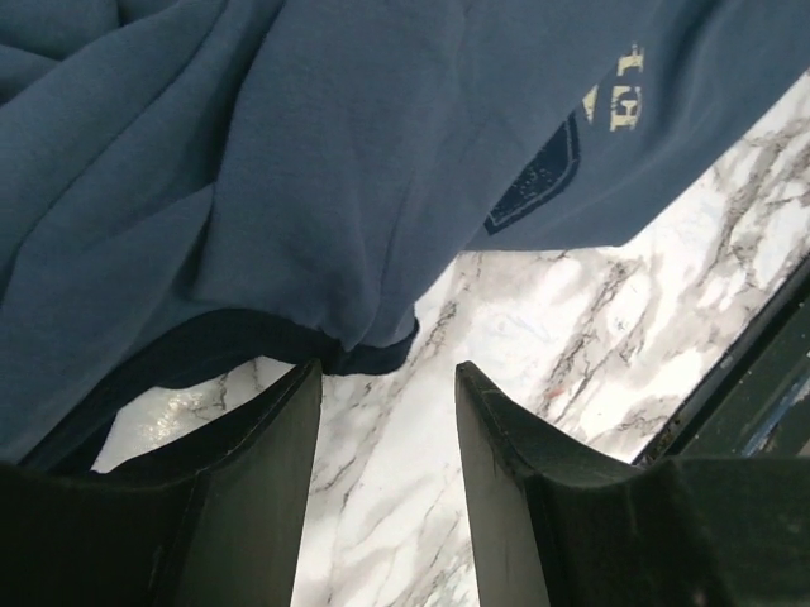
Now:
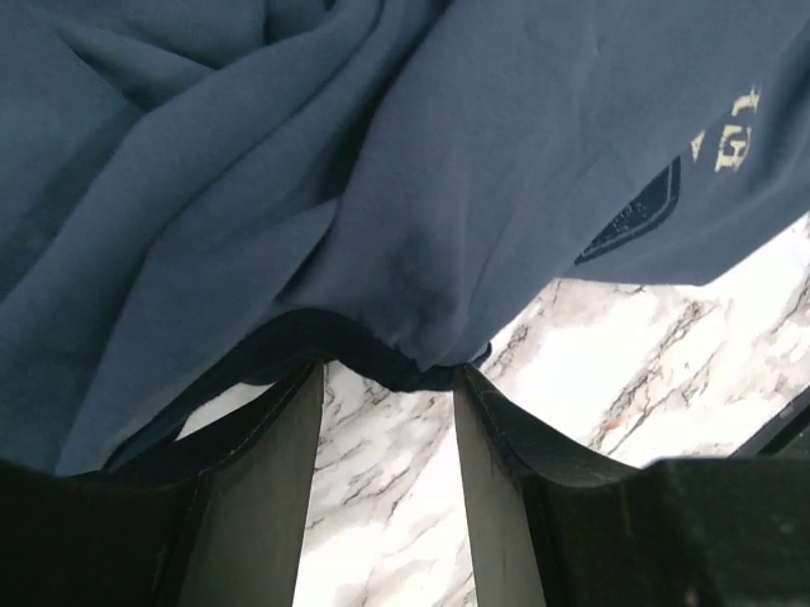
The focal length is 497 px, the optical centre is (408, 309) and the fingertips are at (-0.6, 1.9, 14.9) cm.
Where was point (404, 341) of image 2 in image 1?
[325, 323]
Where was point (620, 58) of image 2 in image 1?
[492, 24]
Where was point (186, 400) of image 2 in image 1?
[89, 408]
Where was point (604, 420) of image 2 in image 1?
[547, 388]
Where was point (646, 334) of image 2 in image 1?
[575, 299]
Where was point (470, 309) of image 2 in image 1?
[382, 286]
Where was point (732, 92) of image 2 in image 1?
[612, 53]
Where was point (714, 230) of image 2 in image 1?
[622, 189]
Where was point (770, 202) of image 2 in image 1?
[672, 158]
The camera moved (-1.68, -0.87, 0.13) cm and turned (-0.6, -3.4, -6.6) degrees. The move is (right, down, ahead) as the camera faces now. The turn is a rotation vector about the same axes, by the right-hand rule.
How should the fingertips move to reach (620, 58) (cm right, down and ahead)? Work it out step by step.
Same point in image 1: (492, 24)
Lens distortion: small
With the camera's turn undone = (492, 24) rotated by (0.6, 3.4, 6.6) degrees = (557, 27)
Shift in x = 557 − 620 = -63 px
Pixels from centre = 557 − 408 = 149 px
Depth = (focal length × move right − pixels from centre × move ahead) ÷ shift = (497 × (-1.68) − 149 × 0.13) ÷ (-63) = (-834.96 − 19.37) ÷ (-63) = -854.33 ÷ (-63) = 13.6 cm
Right of the camera ≈ 5.9 cm
Down from the camera ≈ -7.0 cm
From the fingertips = (right, down, depth) − fingertips = (5.9, -7.0, 13.6) − (-0.6, 1.9, 14.9) = (6.5, -8.9, -1.3) cm
Is that point where the fingertips would close? no
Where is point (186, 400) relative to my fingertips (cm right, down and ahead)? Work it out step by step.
Same point in image 1: (89, 408)
Lens distortion: small
With the camera's turn undone = (89, 408) rotated by (0.6, 3.4, 6.6) degrees = (121, 365)
Shift in x = 121 − 186 = -65 px
Pixels from centre = 121 − 408 = -287 px
Depth = (focal length × move right − pixels from centre × move ahead) ÷ shift = (497 × (-1.68) − (-287) × 0.13) ÷ (-65) = (-834.96 − (-37.31)) ÷ (-65) = -797.65 ÷ (-65) = 12.3 cm
Right of the camera = (x − centre x) × depth ÷ focal length = (186 − 408) × 12.3 ÷ 497 = -5.5 cm
Down from the camera = (y − centre y) × depth ÷ focal length = (400 − 309) × 12.3 ÷ 497 = 2.3 cm
From the fingertips = (right, down, depth) − fingertips = (-5.5, 2.3, 12.3) − (-0.6, 1.9, 14.9) = (-4.9, 0.4, -2.6) cm
Is that point where the fingertips would close? maybe
